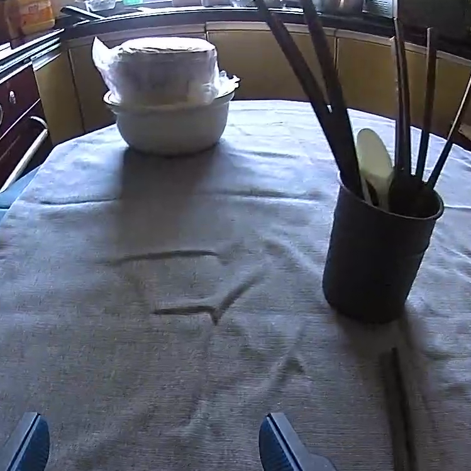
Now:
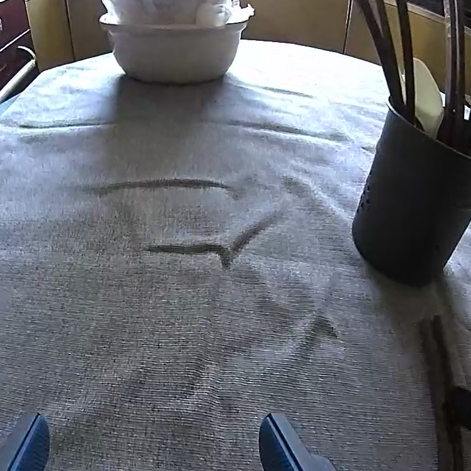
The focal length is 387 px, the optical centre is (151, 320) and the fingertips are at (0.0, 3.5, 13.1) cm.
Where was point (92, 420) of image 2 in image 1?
[113, 445]
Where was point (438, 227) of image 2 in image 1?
[387, 276]
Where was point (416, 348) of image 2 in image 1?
[375, 377]
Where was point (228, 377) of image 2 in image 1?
[217, 409]
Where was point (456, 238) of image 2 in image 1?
[408, 282]
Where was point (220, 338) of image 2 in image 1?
[210, 380]
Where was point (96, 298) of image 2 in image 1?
[114, 352]
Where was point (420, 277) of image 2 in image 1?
[381, 317]
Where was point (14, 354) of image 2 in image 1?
[51, 398]
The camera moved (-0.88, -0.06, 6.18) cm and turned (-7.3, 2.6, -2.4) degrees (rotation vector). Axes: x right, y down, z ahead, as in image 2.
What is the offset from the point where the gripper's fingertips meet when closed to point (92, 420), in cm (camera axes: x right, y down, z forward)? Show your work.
Same point in image 1: (113, 445)
Lens distortion: too large to triangulate
Depth by eye ≈ 17.8 cm
Right of the camera = (x - centre x) · depth / focal length = (92 - 151) · 17.8 / 387 = -2.7 cm
Down from the camera = (y - centre y) · depth / focal length = (420 - 320) · 17.8 / 387 = 4.6 cm
From the fingertips = (right, down, depth) - fingertips = (-2.7, 4.6, 17.8) - (0.0, 3.5, 13.1) = (-2.7, 1.1, 4.7) cm
Between the fingers? no
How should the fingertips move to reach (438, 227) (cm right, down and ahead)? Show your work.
Same point in image 1: (387, 276)
Lens distortion: too large to triangulate
Depth by eye ≈ 17.3 cm
Right of the camera ≈ 16.6 cm
Down from the camera ≈ -5.4 cm
From the fingertips = (right, down, depth) - fingertips = (16.6, -5.4, 17.3) - (0.0, 3.5, 13.1) = (16.6, -8.9, 4.2) cm
Between the fingers? no
